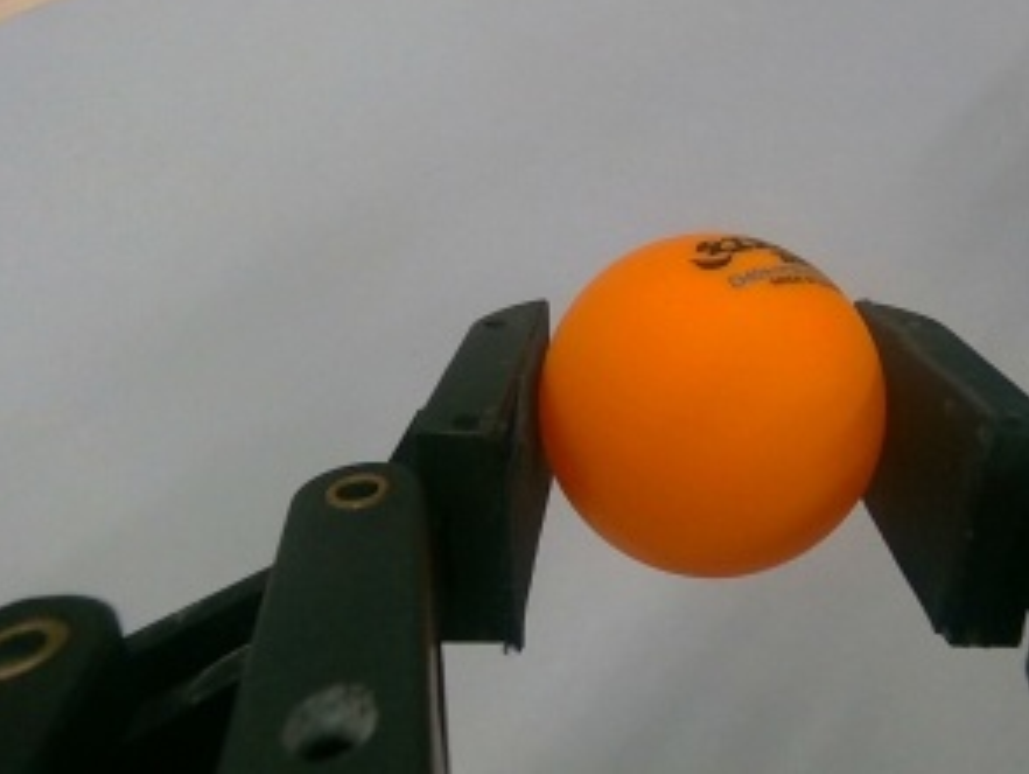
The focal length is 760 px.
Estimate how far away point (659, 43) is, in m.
0.313
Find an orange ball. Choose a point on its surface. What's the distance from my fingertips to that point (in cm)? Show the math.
Where the fingertips would meet: pixel (691, 367), depth ≈ 11.2 cm
Orange ball: pixel (712, 390), depth ≈ 8.1 cm
Forward = object depth − fingertip depth = 8.1 − 11.2 = -3.1 cm
Right of the fingertips ≈ 0.0 cm
Down from the fingertips ≈ 0.2 cm
Total distance = √(forward² + right² + down²) = √((-3.1)² + 0.0² + 0.2²) = 3.1 cm
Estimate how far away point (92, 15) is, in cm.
28.5
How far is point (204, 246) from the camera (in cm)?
23.8
